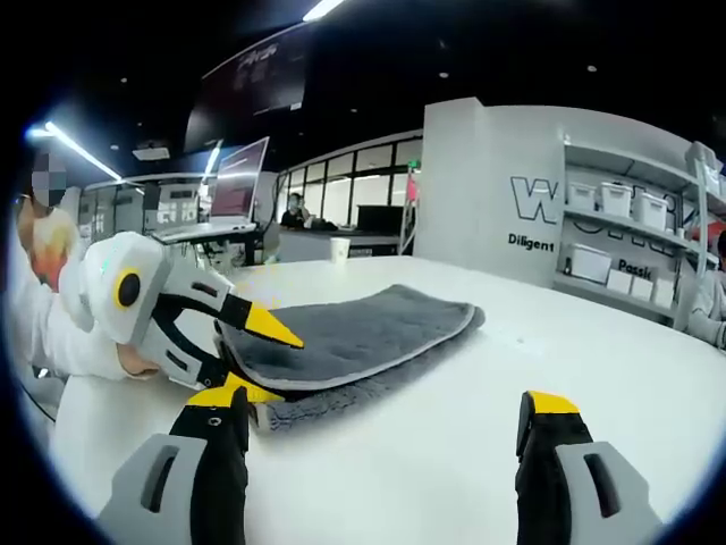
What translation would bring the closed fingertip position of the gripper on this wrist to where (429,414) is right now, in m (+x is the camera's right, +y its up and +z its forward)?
(0.035, -0.058, 0.054)

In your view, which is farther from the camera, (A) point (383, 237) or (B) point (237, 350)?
(A) point (383, 237)

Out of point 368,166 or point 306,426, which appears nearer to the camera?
point 306,426

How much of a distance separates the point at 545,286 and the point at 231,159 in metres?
2.679

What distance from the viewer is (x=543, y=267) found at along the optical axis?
2025mm

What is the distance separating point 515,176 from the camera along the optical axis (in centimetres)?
207.8

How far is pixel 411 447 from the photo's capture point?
0.145 meters

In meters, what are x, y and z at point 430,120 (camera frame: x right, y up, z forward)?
(0.700, 2.072, 2.495)

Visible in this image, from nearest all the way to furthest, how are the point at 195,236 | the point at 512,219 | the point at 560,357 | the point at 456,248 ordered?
the point at 560,357 → the point at 195,236 → the point at 512,219 → the point at 456,248

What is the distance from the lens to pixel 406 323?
0.306 metres

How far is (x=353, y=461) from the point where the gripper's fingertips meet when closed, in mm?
71

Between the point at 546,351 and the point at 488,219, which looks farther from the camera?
the point at 488,219

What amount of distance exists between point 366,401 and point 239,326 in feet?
0.405

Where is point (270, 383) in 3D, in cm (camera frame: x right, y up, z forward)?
(-7.5, -7.1, 14.9)

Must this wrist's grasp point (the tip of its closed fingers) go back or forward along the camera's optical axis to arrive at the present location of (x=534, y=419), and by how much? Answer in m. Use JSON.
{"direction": "back", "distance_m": 0.057}

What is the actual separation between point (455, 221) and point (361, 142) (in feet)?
9.450

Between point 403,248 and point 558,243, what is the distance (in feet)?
5.897

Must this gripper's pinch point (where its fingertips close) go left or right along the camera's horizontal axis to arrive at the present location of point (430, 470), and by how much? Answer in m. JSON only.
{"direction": "right", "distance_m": 0.026}

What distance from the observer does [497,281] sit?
80.0cm

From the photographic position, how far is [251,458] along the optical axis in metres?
0.115

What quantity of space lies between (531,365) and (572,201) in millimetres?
1992

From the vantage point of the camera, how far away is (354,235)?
102.40 inches

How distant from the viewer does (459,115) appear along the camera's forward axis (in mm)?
2248

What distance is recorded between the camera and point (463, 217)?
8.350 ft

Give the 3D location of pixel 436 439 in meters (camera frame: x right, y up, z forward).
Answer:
(0.047, -0.121, 0.153)

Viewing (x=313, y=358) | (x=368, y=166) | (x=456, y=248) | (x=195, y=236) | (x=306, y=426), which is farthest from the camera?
(x=368, y=166)

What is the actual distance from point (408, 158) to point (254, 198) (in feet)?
11.952
